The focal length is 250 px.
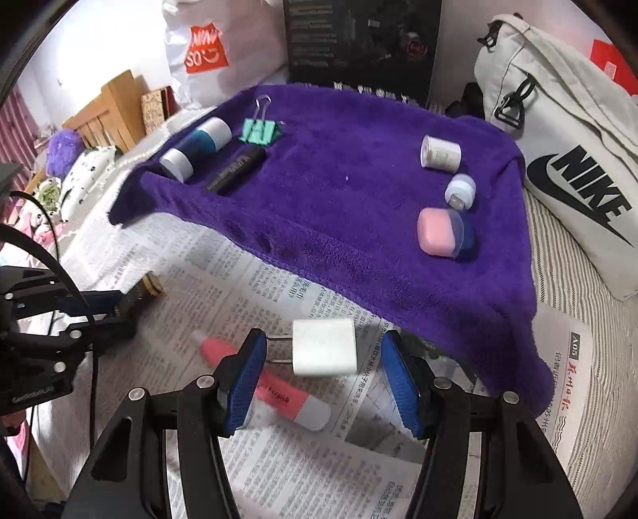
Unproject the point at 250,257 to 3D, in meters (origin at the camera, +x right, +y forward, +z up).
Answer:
(-0.049, 0.159, 0.009)

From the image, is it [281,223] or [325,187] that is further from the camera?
[325,187]

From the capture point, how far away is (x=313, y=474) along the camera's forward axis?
0.09m

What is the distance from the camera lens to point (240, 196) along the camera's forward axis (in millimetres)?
182

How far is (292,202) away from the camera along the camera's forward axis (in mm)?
176

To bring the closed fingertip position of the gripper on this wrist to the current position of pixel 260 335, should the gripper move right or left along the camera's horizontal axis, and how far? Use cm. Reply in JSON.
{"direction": "left", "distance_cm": 3.1}

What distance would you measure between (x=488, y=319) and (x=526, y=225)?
3.46 inches

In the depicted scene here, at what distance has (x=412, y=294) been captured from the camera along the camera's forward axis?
105 mm

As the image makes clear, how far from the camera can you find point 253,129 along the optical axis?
218mm

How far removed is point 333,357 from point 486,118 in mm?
284

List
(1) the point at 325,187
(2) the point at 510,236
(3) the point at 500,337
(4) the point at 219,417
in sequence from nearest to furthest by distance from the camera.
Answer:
(4) the point at 219,417, (3) the point at 500,337, (2) the point at 510,236, (1) the point at 325,187

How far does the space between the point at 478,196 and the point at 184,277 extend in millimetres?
244

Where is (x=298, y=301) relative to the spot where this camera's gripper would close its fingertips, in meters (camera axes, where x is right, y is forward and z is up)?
(-0.016, 0.013, 0.019)

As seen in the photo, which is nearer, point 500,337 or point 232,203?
point 500,337

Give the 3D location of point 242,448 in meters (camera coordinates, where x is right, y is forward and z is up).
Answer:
(-0.043, 0.099, -0.093)

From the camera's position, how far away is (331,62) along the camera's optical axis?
249mm

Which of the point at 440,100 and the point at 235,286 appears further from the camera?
the point at 440,100

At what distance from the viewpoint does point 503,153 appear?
0.546 ft

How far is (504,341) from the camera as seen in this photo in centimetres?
9.0

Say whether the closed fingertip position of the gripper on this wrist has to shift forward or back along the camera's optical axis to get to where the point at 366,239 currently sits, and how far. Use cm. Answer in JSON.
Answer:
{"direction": "forward", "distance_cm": 2.8}

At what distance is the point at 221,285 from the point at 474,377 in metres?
0.17

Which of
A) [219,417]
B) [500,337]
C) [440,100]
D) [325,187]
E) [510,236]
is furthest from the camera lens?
[440,100]

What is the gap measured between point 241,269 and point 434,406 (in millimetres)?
135

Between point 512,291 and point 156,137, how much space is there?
1.590ft

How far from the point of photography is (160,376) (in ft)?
0.39

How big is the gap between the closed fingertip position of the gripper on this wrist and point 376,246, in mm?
66

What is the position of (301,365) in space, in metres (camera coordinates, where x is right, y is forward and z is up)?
(-0.010, 0.102, -0.041)
